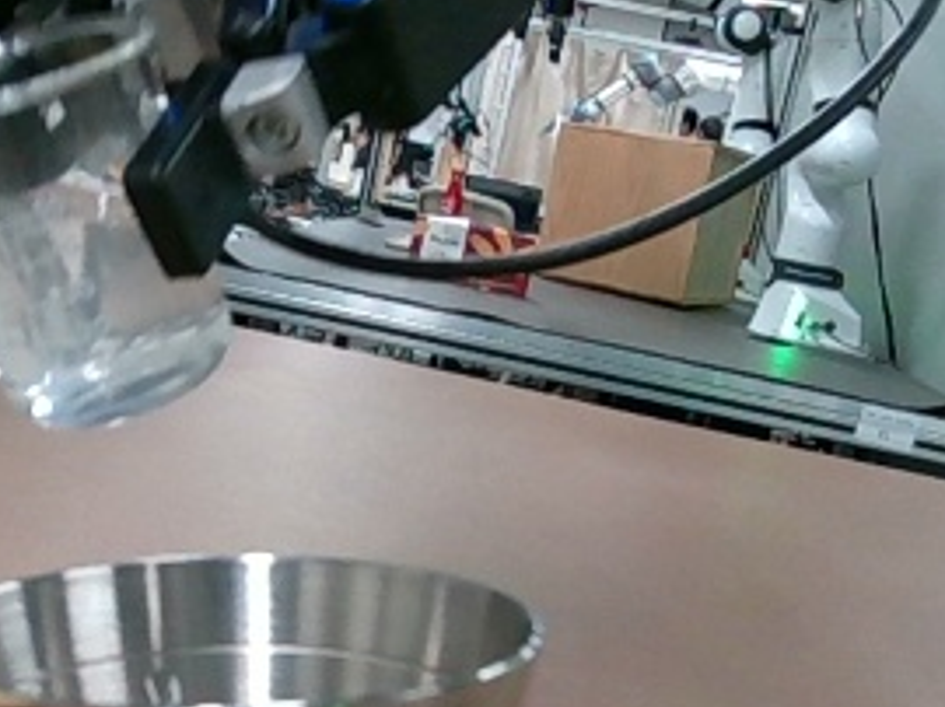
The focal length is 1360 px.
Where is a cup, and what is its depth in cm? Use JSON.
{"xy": [26, 124], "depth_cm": 26.8}
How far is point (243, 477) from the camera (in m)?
0.77
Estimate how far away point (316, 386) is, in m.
1.09
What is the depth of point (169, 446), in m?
0.80
